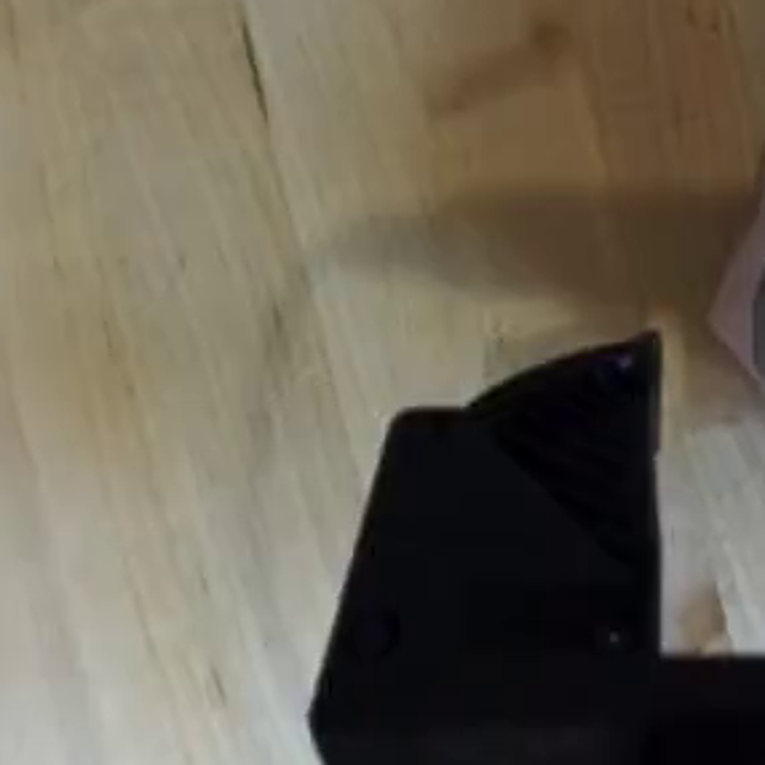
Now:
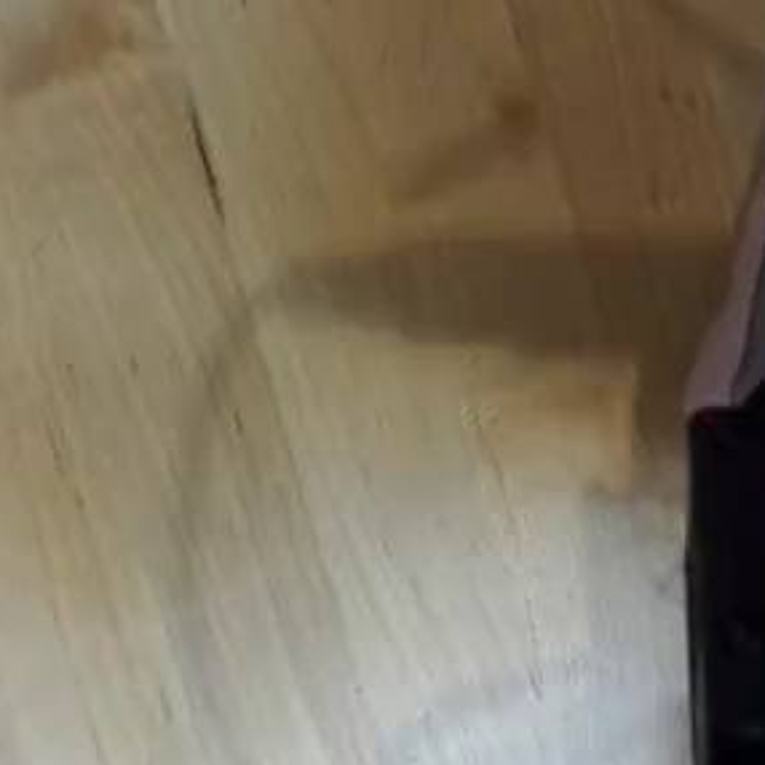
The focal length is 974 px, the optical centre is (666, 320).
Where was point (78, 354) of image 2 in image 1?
[132, 247]
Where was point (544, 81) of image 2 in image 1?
[576, 3]
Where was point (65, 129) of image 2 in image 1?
[124, 35]
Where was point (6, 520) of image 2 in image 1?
[62, 399]
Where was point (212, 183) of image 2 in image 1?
[260, 90]
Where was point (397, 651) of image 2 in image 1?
hidden
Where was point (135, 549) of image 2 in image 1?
[179, 432]
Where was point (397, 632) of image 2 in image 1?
hidden
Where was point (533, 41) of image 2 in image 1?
out of view
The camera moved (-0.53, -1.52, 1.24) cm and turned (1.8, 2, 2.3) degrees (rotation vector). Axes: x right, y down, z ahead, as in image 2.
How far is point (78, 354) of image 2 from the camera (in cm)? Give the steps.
Match in image 1: (132, 247)
Lens distortion: small
With the camera's turn undone = (132, 247) rotated by (-1.8, -2, -2.3) degrees = (86, 299)
Shift in y = 299 - 354 = -55 px
Pixels from centre = 299 - 320 = -21 px
Depth = (focal length * move down - pixels from centre * move ahead) / shift = (974 * (-1.52) - (-21) * 1.24) / (-55) = (-1480.48 - (-26.04)) / (-55) = -1454.44 / (-55) = 26.4 cm
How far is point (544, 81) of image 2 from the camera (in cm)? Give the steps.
Match in image 1: (576, 3)
Lens distortion: small
With the camera's turn undone = (576, 3) rotated by (-1.8, -2, -2.3) degrees = (531, 40)
Shift in y = 40 - 81 = -41 px
Pixels from centre = 40 - 320 = -280 px
Depth = (focal length * move down - pixels from centre * move ahead) / shift = (974 * (-1.52) - (-280) * 1.24) / (-41) = (-1480.48 - (-347.2)) / (-41) = -1133.28 / (-41) = 27.6 cm
